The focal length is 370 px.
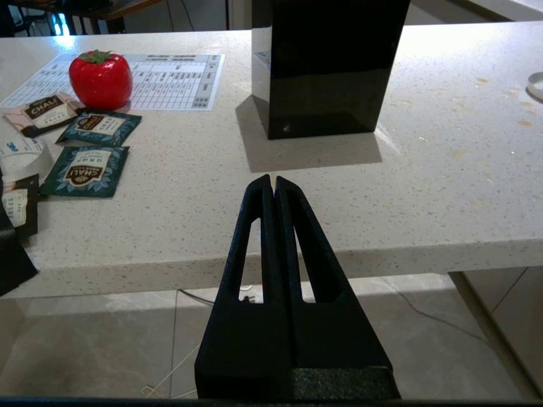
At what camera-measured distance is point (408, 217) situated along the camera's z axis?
0.34 m

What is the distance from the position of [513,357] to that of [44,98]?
1359 mm

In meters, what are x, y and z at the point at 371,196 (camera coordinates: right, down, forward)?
(0.098, -0.007, 0.365)

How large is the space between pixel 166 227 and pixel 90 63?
0.26 m

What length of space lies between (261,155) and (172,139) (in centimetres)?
11.1

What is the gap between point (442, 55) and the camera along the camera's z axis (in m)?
0.67

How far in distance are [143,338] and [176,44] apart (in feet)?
3.04

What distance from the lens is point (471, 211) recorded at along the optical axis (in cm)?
35.5

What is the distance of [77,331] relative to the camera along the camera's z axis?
3.848 ft

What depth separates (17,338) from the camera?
1.14m

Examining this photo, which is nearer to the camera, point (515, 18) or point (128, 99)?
point (128, 99)

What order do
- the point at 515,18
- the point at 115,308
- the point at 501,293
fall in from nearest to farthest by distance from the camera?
1. the point at 515,18
2. the point at 501,293
3. the point at 115,308

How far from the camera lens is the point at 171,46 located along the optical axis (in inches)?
26.96

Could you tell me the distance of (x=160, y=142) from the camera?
423 millimetres

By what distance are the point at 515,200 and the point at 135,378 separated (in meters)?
1.11

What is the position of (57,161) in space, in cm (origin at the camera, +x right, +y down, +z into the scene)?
(-22.6, -4.5, 36.8)

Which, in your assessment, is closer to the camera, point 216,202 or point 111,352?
point 216,202

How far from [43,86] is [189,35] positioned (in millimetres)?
316

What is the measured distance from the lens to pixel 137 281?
0.30 meters

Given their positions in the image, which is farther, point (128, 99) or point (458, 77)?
point (458, 77)

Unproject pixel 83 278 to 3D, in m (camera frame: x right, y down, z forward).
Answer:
(-0.155, 0.062, 0.289)

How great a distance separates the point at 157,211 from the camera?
33.1 cm

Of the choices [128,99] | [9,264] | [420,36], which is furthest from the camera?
[420,36]
